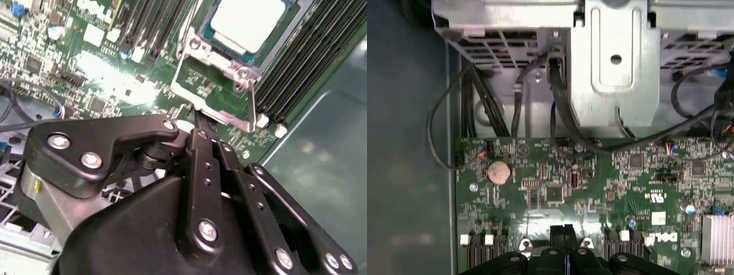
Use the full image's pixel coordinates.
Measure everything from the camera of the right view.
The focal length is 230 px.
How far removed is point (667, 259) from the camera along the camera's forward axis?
8.29 inches

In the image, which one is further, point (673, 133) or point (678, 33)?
point (673, 133)

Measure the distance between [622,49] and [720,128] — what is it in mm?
151

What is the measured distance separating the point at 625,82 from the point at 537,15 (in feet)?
0.195

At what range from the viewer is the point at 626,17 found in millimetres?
121

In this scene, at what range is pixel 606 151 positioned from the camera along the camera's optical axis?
18.3 centimetres

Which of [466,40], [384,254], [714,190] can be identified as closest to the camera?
[384,254]

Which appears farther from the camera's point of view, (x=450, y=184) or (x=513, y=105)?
(x=513, y=105)

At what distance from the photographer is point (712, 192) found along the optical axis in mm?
209

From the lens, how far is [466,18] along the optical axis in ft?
0.399

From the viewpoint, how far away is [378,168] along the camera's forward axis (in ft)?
0.376

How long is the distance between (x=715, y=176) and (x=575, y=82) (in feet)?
0.576

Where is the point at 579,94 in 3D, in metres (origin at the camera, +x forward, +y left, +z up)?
(0.122, -0.015, 0.023)

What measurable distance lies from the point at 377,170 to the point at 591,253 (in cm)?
11.3

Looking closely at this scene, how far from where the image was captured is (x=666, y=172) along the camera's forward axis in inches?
8.13

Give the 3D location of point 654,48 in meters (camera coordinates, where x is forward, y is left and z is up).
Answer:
(0.122, -0.055, 0.048)

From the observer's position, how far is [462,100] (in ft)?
0.706
